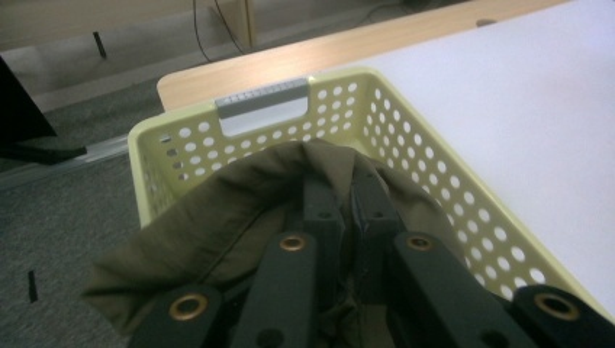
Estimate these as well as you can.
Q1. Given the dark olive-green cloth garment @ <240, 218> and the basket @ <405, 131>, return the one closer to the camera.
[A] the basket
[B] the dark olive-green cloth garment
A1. [B] the dark olive-green cloth garment

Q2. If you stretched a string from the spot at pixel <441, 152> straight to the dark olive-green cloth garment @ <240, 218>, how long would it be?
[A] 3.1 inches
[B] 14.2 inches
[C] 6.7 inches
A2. [C] 6.7 inches

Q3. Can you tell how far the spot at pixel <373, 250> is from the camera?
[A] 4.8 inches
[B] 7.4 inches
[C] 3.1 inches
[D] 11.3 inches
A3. [C] 3.1 inches

